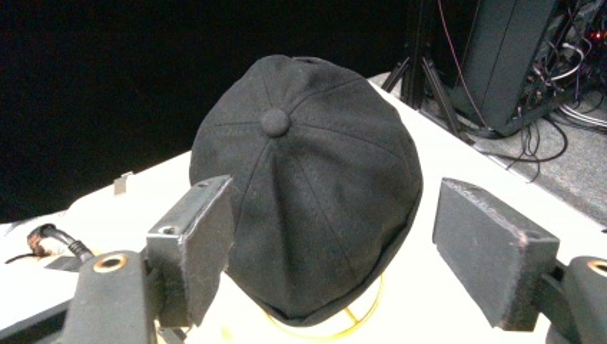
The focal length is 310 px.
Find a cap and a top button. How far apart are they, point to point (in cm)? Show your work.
Cap: pixel (308, 188), depth ~ 17.7 cm
Top button: pixel (277, 121), depth ~ 16.9 cm
Difference in the image plane ~ 4.1 cm
Depth difference = 17.7 - 16.9 = 0.8 cm
Distance = sqrt(difference in the image plane**2 + depth difference**2) = sqrt(4.1**2 + 0.8**2) = 4.2 cm
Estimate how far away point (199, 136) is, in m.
0.20
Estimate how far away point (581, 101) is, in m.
1.49
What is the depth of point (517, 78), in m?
1.17
